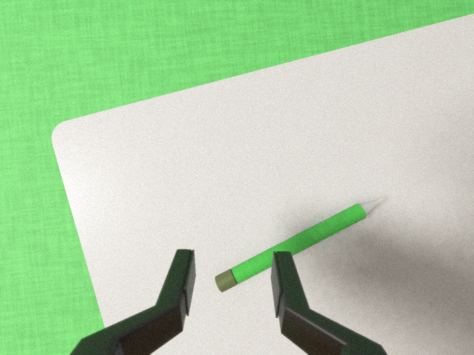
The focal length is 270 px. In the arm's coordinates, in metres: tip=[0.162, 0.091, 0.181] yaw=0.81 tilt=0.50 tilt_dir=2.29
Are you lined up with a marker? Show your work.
Marker: at (295, 244)
Where the gripper would land: (228, 228)
Error right in the picture ≈ 0.049 m
Error up in the picture ≈ -0.008 m
Picture right, in the arm's axes = (cos(yaw), sin(yaw)) = (cos(0.81), sin(0.81)) = (0.689, 0.724)
Picture up, in the arm's axes = (-sin(yaw), cos(yaw)) = (-0.724, 0.689)
Move = error right × picture right + error up × picture up = 0.049 × (0.689, 0.724) + (-0.008) × (-0.724, 0.689) = (0.040, 0.030) m
New position = tip + move = (0.162, 0.091) + (0.040, 0.030) = (0.202, 0.121) m
Distance to move = √(0.040² + 0.030²) = 0.050 m
Lined up (within 0.02 m)? 0.050 ≥ 0.02, so no
